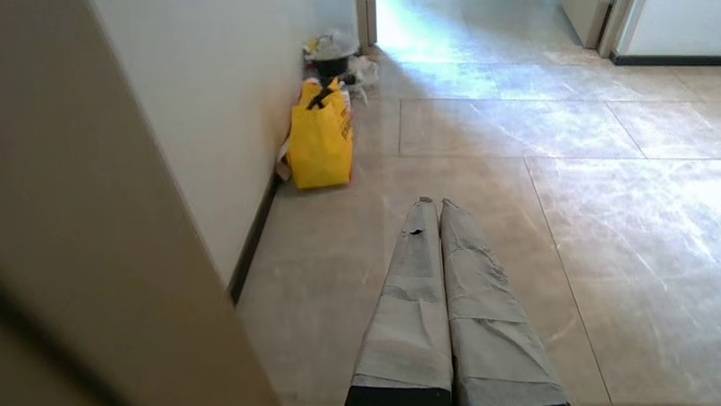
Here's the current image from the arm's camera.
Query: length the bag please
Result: 12.2 inches
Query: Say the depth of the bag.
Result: 43.4 inches
